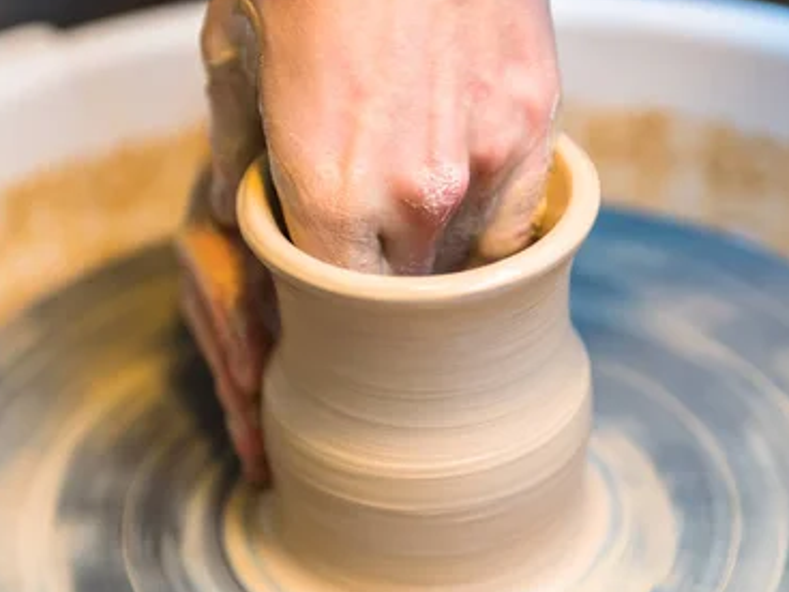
the spot at pixel (241, 361) compared to the clay rim of cup at (427, 286), nearer - the clay rim of cup at (427, 286)
the clay vessel at (427, 408) z distance from camera - 52.8 cm
depth at the spot at pixel (481, 417) - 53.2 cm
lens-to-spot at pixel (556, 359) distance - 54.3 cm
lens-to-spot at pixel (464, 395) distance - 52.7 cm
